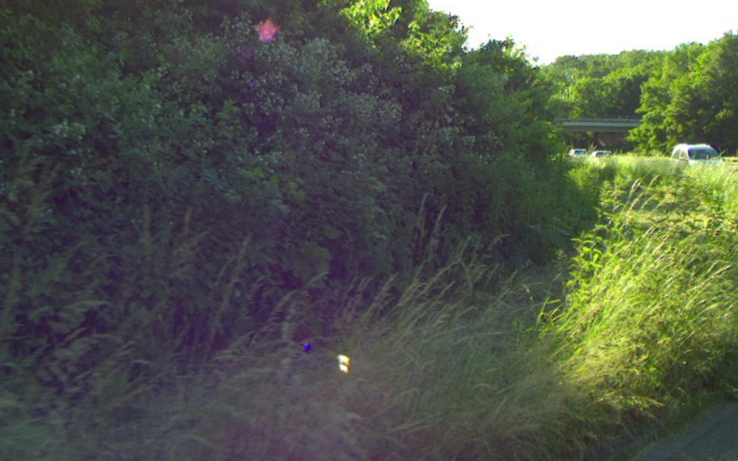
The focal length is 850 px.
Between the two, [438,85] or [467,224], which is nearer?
[467,224]

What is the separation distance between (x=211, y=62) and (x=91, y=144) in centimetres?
294

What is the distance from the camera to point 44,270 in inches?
224

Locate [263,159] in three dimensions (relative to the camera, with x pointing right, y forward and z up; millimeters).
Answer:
(-1034, 8201, 662)

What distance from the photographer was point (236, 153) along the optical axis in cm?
803

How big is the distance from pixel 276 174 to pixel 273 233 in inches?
31.0

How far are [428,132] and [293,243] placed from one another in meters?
3.56

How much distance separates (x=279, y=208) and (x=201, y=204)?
1.50 metres

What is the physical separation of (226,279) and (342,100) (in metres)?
3.83

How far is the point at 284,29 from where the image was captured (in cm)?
1083

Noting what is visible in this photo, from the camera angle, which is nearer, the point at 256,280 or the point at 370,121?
the point at 256,280

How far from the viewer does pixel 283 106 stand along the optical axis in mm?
9083

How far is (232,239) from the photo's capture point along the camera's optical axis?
277 inches

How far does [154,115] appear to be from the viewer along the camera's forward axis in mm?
8053

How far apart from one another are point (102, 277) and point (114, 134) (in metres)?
1.34

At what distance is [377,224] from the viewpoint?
8.48 metres

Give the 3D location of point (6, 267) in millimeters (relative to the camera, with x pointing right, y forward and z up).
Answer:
(-2561, 5795, -261)

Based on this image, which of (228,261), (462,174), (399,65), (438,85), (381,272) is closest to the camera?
(228,261)

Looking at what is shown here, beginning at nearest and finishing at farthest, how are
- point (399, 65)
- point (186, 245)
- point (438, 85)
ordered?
point (186, 245) → point (438, 85) → point (399, 65)

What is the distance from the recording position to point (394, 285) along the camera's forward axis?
28.6ft

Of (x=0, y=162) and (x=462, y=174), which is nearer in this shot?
(x=0, y=162)

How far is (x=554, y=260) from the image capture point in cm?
1242

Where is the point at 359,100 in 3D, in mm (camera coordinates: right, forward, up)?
(-144, 11460, 1696)
